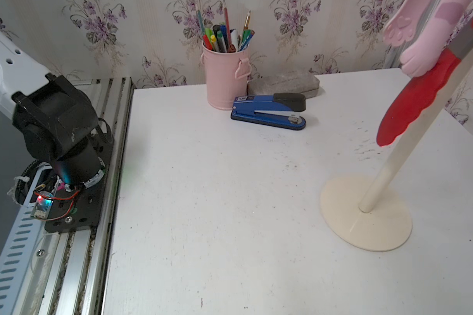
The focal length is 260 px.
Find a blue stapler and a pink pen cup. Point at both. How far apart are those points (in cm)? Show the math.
Blue stapler: pixel (270, 110), depth ≈ 53.3 cm
Pink pen cup: pixel (226, 66), depth ≈ 50.4 cm
Gap across the image ≈ 11.3 cm
Depth gap = 53.3 − 50.4 = 2.9 cm
Distance = √(gap across the image² + depth gap²) = √(11.3² + 2.9²) = 11.7 cm
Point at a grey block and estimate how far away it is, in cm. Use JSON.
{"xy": [298, 81], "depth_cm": 59.7}
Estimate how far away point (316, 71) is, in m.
0.734
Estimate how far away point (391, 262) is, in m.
0.365
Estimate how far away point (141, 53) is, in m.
0.619
